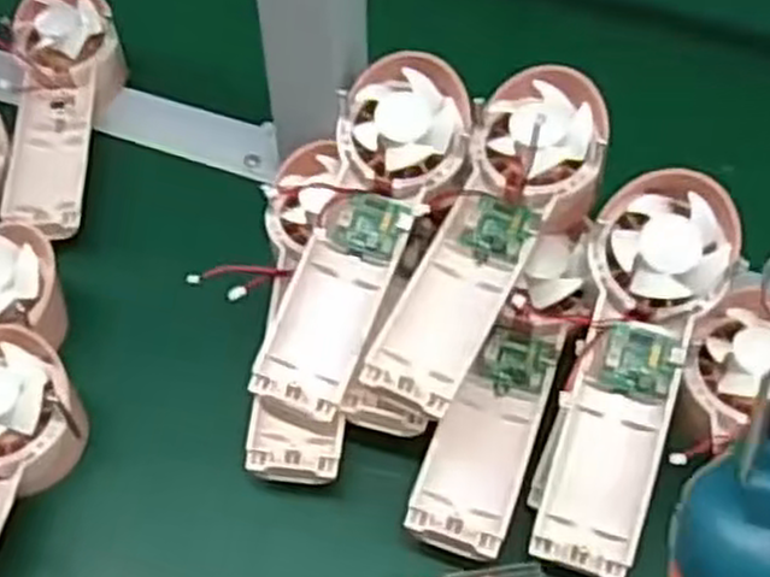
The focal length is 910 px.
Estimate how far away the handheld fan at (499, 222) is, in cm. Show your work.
Edges: (579, 72), (419, 412)
Actual size ≈ 17.4 cm
Apparent size = √((579 - 419)² + (412 - 72)²) = 376 px
Depth = focal length × actual size / apparent size = 910 × 17.4 / 376 = 42.1 cm
